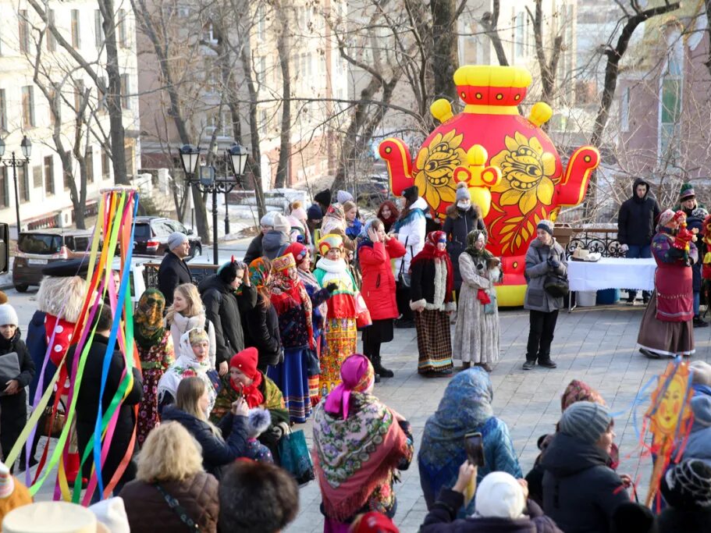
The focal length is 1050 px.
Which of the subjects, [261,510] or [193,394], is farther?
[193,394]

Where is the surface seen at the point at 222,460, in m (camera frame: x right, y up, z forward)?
(-0.75, -1.10, 5.96)

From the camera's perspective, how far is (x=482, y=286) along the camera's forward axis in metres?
10.8

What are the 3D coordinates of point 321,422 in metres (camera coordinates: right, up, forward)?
(-0.19, -0.90, 6.06)

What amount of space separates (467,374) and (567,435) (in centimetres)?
70

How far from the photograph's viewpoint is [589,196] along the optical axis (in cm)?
2178

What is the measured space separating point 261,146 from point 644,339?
42177 mm

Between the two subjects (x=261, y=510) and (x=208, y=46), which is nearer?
(x=261, y=510)

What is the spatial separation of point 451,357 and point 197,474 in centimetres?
651

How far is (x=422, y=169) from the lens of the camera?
47.6 feet

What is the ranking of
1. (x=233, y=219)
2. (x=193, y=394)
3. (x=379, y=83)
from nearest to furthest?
(x=193, y=394) < (x=379, y=83) < (x=233, y=219)

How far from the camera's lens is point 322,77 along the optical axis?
165ft

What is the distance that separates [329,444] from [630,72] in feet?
88.9

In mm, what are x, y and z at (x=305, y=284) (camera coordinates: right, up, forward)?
(-465, -167, 9815)

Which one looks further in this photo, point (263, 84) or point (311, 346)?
point (263, 84)

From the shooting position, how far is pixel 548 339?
11.5 metres

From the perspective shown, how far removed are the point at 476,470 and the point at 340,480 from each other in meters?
1.09

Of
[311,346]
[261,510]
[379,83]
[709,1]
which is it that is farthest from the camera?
[379,83]

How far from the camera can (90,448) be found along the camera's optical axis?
706cm

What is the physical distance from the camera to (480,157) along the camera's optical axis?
13849 millimetres

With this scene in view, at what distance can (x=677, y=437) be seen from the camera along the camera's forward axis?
5.84m

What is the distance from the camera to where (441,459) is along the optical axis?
5.70 metres

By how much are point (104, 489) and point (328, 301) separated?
3430mm
